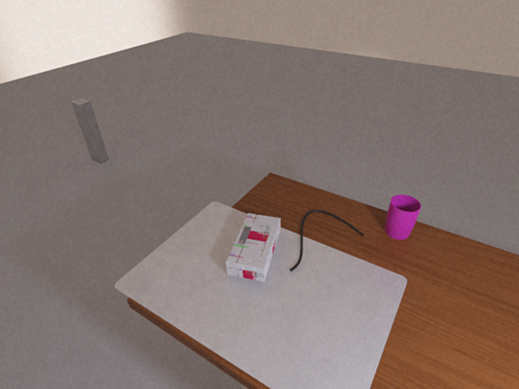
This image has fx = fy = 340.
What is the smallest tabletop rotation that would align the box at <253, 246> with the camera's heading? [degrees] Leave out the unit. 15
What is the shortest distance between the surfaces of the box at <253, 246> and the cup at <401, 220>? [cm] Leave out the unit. 27
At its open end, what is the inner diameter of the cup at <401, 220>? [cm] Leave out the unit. 7
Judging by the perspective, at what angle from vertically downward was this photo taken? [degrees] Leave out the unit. 53
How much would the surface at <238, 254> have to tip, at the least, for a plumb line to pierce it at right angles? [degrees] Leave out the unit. 0
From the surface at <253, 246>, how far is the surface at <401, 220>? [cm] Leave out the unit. 36
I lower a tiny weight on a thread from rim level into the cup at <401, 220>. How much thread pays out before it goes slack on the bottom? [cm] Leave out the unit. 9
